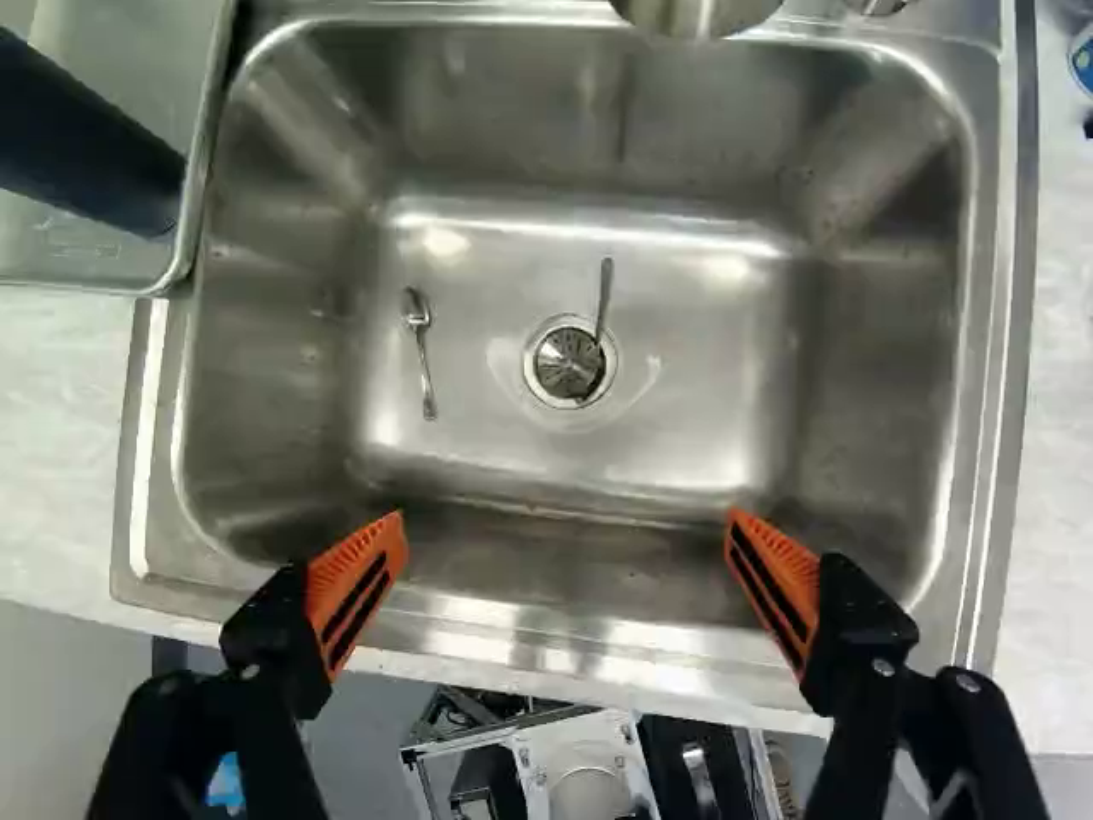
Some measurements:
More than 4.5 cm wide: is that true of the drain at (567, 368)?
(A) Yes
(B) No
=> (A) Yes
